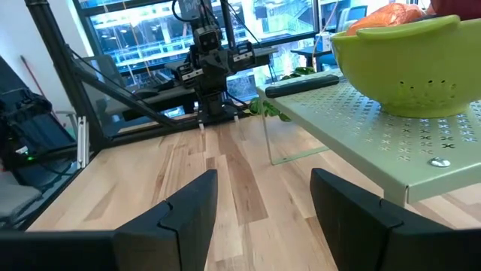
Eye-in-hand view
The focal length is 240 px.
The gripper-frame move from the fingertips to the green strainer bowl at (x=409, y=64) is 3.6 inches right, 1.7 inches up and 2.4 inches forward.
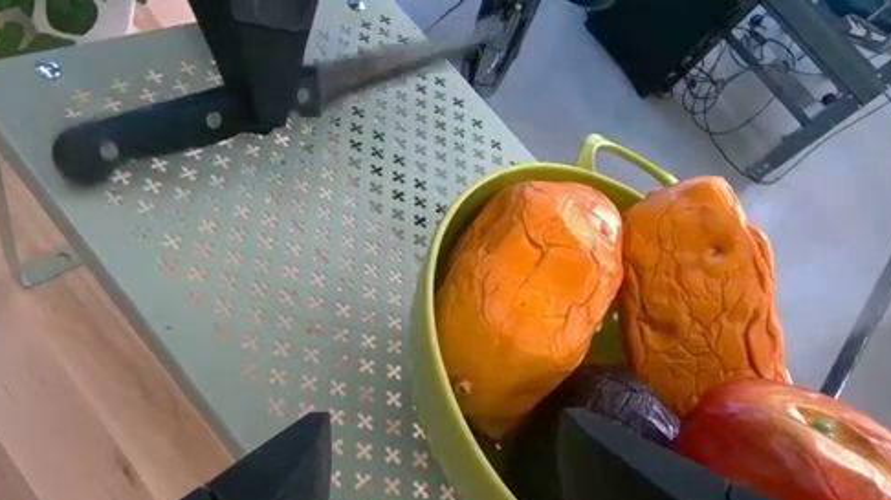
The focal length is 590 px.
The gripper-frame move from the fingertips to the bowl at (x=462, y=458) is 0.3 inches right, 1.3 inches down and 1.7 inches forward.
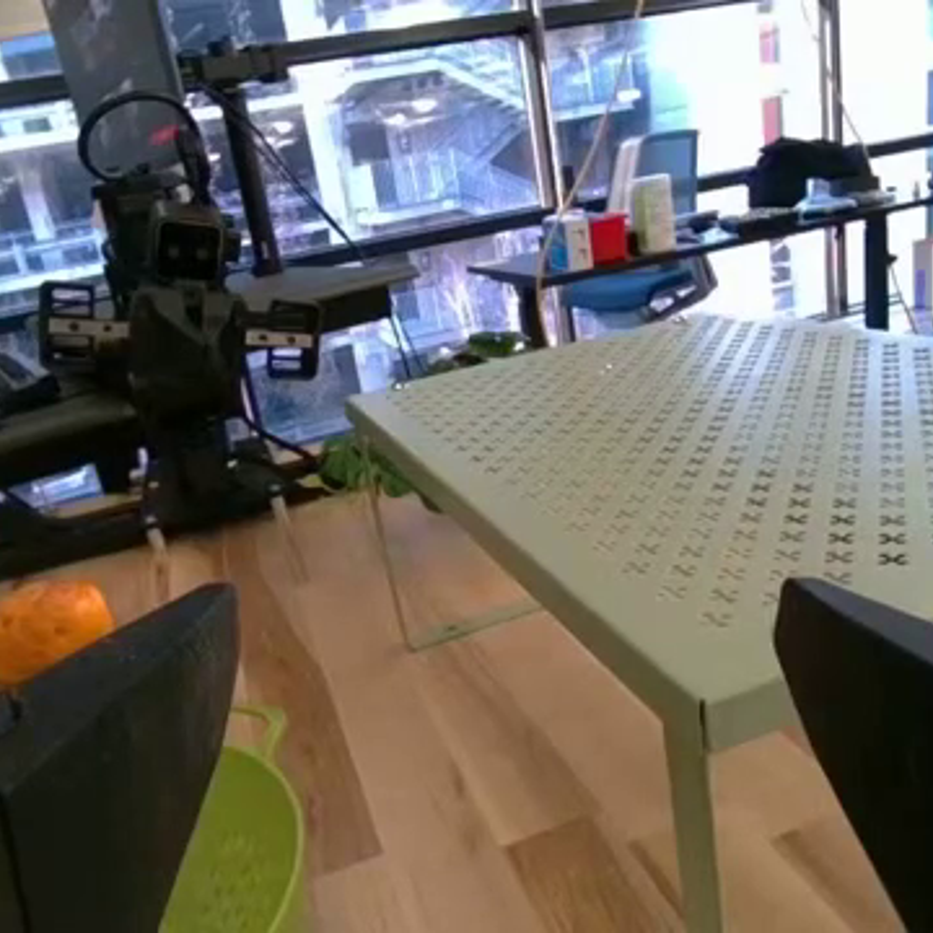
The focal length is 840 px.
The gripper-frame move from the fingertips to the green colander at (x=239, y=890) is 3.3 inches left, 7.4 inches down and 5.0 inches forward.
